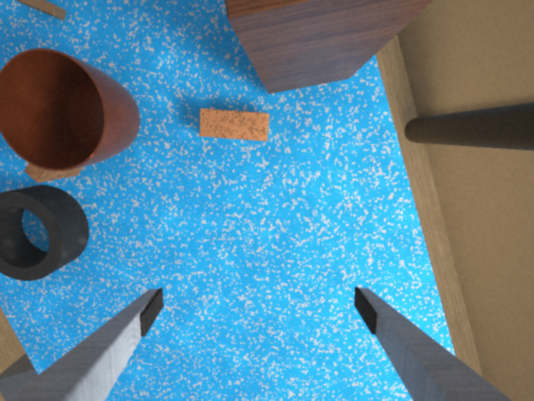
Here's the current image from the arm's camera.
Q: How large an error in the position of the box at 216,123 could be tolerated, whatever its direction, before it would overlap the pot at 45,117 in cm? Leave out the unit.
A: 7.4
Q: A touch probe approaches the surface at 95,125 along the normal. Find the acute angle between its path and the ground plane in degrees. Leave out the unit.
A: 90
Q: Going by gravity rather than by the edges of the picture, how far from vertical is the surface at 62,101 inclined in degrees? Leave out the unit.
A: 13
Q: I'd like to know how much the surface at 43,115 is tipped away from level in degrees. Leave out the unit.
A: 81
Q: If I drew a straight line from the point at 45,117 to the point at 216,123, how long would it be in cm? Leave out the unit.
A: 19.3
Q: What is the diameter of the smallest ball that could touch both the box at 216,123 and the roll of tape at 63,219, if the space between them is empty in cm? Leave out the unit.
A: 19.1
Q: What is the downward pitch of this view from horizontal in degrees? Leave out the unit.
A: 77
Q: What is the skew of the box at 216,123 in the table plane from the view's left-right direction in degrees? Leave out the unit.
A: 4
